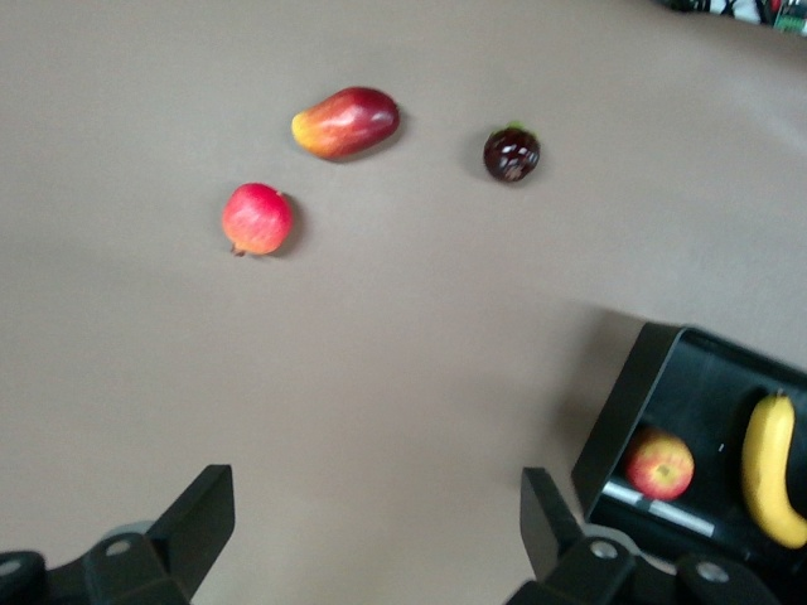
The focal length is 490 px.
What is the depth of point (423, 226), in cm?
58.6
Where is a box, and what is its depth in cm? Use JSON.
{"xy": [690, 383], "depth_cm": 58.4}
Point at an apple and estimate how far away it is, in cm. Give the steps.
Location: (660, 463)
Edge pixels: (646, 495), (671, 435)
Apparent span = sqrt((671 - 646)**2 + (495 - 435)**2) = 65 px
Physical span ~ 7.3 cm
Depth = focal length * physical span / apparent span = 490 * 7.3 / 65 = 55.0 cm
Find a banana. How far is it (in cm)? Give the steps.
Location: (766, 446)
Edge pixels: (763, 399), (778, 542)
Apparent span = sqrt((778 - 763)**2 + (542 - 399)**2) = 144 px
Physical span ~ 16.3 cm
Depth = focal length * physical span / apparent span = 490 * 16.3 / 144 = 55.5 cm
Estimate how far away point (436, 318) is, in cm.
59.8
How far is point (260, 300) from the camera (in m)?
0.613
